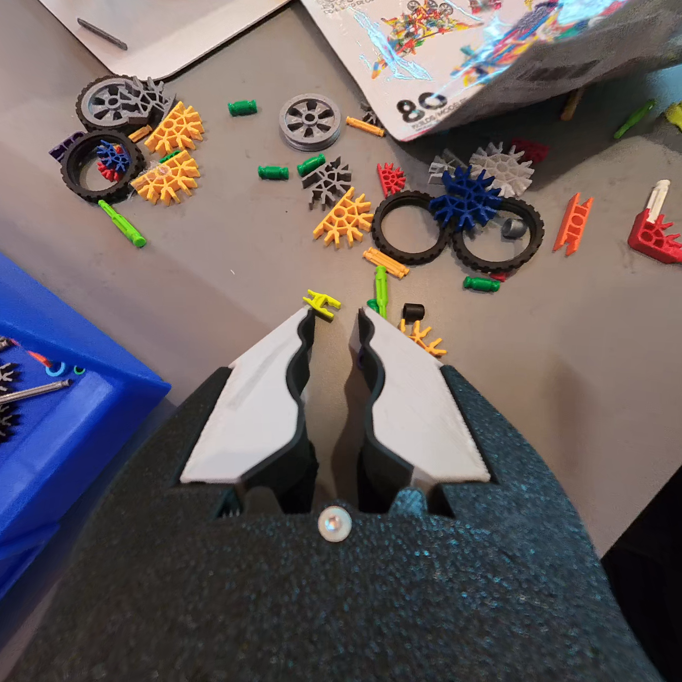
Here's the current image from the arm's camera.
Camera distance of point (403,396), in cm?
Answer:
8.3 cm
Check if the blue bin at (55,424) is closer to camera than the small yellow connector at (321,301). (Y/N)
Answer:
Y
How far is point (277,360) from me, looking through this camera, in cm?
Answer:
9.8 cm
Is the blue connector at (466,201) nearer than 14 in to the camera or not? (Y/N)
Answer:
Y
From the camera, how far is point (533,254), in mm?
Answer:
164 mm
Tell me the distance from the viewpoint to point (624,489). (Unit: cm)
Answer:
13.5 cm
